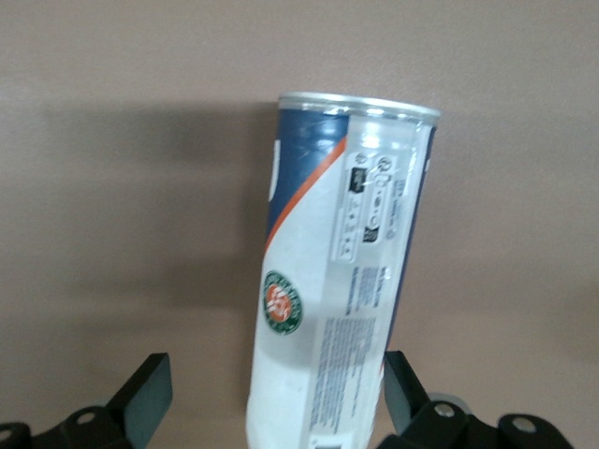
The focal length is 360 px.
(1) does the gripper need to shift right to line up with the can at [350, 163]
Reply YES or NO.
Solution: YES.
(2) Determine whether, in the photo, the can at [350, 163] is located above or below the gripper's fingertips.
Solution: Above.
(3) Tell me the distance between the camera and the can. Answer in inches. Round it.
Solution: 5
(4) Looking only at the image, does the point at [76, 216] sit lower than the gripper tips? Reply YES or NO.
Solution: NO.
